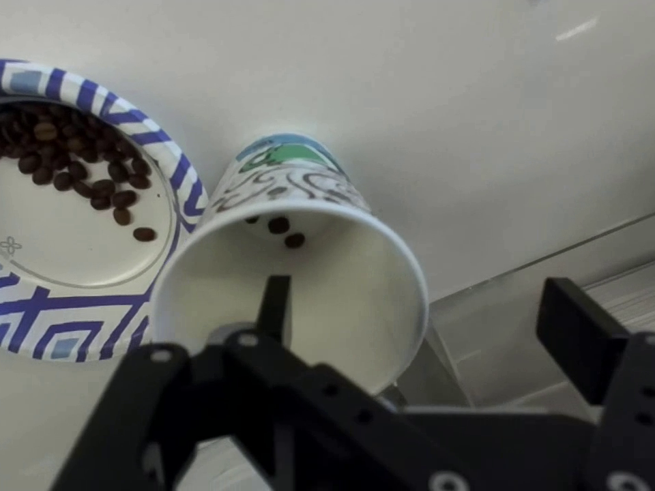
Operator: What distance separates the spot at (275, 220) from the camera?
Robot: It's about 26.6 cm away.
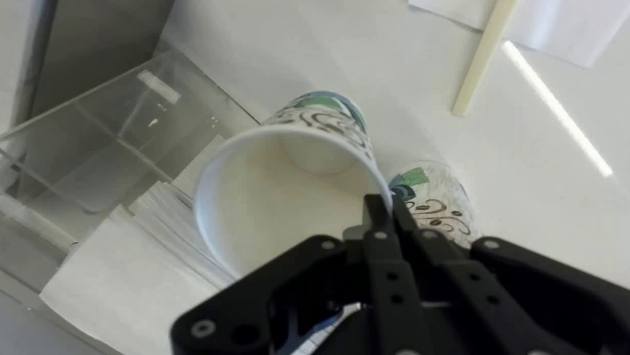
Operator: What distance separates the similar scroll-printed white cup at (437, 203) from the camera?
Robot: It's about 23.5 cm away.
